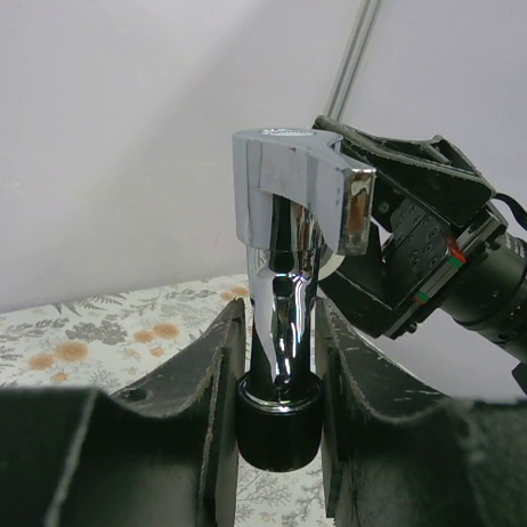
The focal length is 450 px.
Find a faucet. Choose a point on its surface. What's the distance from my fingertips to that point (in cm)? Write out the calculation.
Where the fingertips would meet: at (282, 313), depth: about 14.9 cm
Faucet: at (302, 195), depth: about 10.6 cm
Ahead = object depth - fingertip depth = 10.6 - 14.9 = -4.3 cm
Right of the fingertips: about 0.5 cm
Down from the fingertips: about -3.4 cm
Distance = sqrt(ahead^2 + right^2 + down^2) = sqrt((-4.3)^2 + 0.5^2 + (-3.4)^2) = 5.5 cm
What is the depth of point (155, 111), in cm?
66.6
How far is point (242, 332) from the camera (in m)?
0.120
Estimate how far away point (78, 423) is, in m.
0.035
